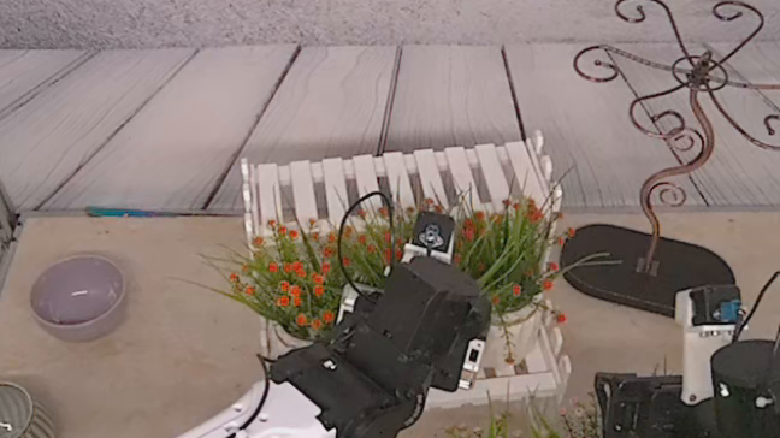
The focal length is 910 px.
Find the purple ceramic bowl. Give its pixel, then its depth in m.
(74, 296), 1.103 m
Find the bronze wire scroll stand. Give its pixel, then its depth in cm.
(702, 76), 92.3 cm
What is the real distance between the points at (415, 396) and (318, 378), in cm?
8.7
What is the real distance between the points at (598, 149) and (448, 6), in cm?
29.7
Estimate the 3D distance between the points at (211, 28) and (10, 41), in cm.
23.9
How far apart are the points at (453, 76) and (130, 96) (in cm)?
40.2
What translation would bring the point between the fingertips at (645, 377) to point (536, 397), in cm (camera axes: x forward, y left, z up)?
2.6, 9.4, -2.2
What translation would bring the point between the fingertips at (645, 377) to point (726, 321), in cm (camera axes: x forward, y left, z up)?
-12.6, -2.5, 5.6
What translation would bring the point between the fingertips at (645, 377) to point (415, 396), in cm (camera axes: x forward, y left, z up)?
-15.6, 21.3, 0.3
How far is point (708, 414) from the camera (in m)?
0.694
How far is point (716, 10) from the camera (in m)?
0.975
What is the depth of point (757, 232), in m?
1.226
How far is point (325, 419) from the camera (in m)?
0.577
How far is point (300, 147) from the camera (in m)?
1.185
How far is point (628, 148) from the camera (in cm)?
120.0
